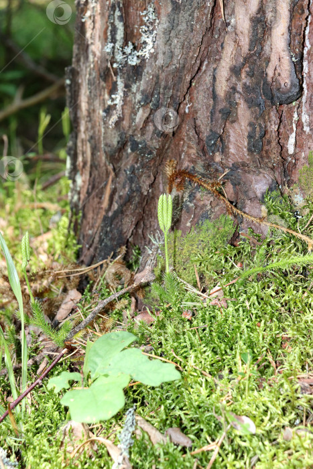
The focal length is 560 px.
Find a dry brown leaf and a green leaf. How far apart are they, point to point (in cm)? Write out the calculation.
Dry brown leaf: at (110, 449), depth ≈ 42.5 cm
Green leaf: at (142, 368), depth ≈ 42.9 cm
Gap in the image plane ≈ 6.6 cm
Depth gap = 42.9 − 42.5 = 0.4 cm
Distance = √(gap in the image plane² + depth gap²) = √(6.6² + 0.4²) = 6.6 cm
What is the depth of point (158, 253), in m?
0.559
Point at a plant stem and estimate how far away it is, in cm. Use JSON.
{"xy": [166, 252], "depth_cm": 50.2}
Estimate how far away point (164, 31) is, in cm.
51.3
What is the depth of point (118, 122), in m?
0.555
